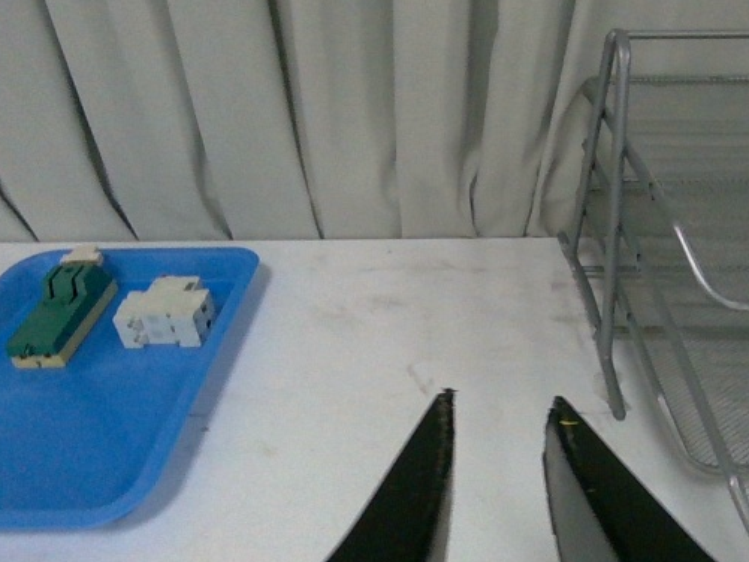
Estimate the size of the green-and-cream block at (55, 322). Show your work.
Physical size ≈ 12.4 cm
Edges: (25, 368), (100, 256)
Apparent size = √((100 − 25)² + (368 − 256)²) = 135 px
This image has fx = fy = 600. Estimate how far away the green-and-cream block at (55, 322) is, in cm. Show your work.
Depth = focal length × physical size ÷ apparent size = 600 × 12.4 ÷ 135 = 55.1 cm
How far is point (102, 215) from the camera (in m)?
0.676
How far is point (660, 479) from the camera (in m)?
0.421
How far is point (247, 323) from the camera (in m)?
0.576
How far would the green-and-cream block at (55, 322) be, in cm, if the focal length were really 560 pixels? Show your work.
Depth = focal length × physical size ÷ apparent size = 560 × 12.4 ÷ 135 = 51.4 cm
